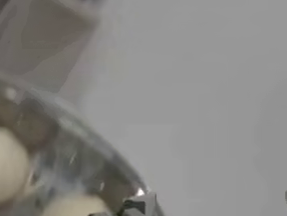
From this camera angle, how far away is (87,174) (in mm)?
381

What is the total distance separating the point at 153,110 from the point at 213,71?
165mm

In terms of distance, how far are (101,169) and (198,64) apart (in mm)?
384

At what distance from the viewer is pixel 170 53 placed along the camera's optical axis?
0.762m

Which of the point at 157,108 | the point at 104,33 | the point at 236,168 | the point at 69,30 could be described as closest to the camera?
the point at 236,168

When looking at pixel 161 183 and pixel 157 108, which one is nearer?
pixel 161 183

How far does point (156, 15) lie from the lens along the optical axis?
844 mm

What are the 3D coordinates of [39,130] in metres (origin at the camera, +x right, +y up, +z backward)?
(-0.111, -0.025, -0.385)

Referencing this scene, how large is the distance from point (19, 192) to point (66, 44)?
2.745 feet

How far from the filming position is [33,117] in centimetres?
37.8

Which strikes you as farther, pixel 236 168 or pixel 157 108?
pixel 157 108

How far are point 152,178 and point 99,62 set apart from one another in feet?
1.350

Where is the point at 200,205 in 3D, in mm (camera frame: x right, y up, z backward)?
(102, -174, -574)

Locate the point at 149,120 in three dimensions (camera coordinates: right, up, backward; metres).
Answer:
(0.014, -0.028, -0.741)

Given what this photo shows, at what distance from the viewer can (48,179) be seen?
0.383 meters

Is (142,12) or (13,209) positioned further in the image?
(142,12)

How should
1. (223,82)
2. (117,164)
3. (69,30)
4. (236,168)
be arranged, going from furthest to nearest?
(69,30) → (223,82) → (236,168) → (117,164)

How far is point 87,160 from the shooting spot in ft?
1.257

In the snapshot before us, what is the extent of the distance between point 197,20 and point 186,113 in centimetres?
21.8

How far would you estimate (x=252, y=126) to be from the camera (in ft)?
1.803

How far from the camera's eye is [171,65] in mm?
747

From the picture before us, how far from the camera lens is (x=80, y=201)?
0.320 metres

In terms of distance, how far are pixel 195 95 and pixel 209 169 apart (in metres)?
0.160
